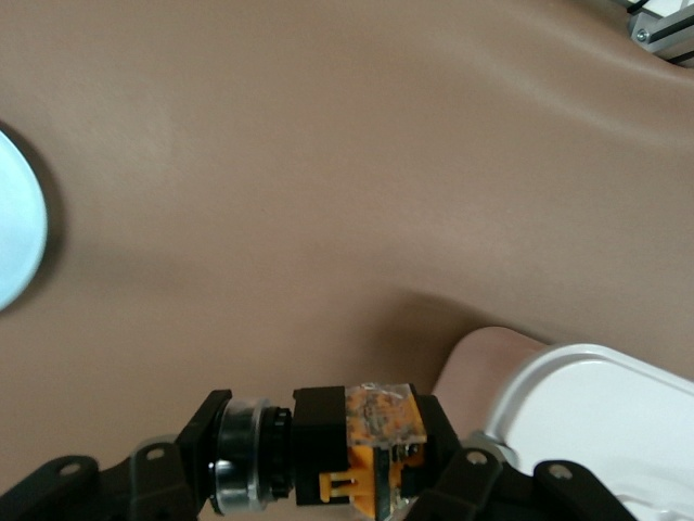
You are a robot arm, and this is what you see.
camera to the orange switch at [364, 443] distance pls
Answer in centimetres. 12.1 cm
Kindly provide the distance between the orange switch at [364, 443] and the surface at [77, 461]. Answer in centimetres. 7.4 cm
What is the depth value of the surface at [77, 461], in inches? 4.1 in
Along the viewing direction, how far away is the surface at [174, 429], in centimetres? 39.6 cm
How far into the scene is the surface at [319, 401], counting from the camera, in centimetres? 13.9 cm
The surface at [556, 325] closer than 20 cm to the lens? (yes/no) no
